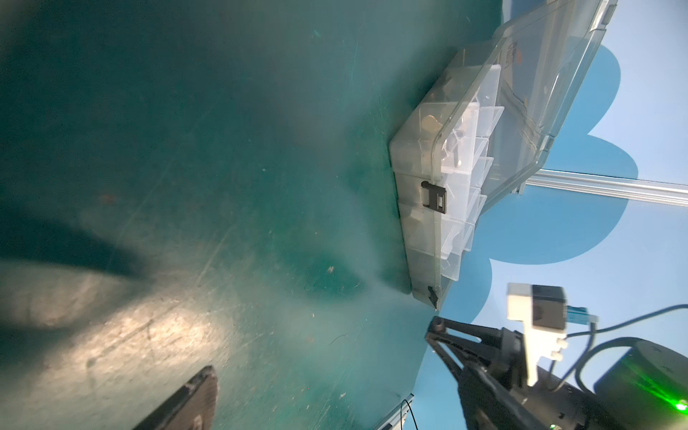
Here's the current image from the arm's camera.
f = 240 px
**Tell me how far it is between the box at (416, 230) and point (307, 316).**
15.5 cm

**Need the closer of the box at (416, 230) and point (61, 141) to the camera.**
Point (61, 141)

**What is the distance between the camera and point (307, 316)?**
19.6 cm

**What is the depth value of point (290, 287)?**
17.1 cm

**How far into the scene is point (538, 154), counting from the camera?**
49.6 cm

**4 cm: is point (67, 27) farther than that from the camera? True or false?**
True

**Depth of point (461, 131) from the viewer?**
21.4 cm

**What's the straight distance from point (538, 154) over to point (461, 131)?**
41.6 cm

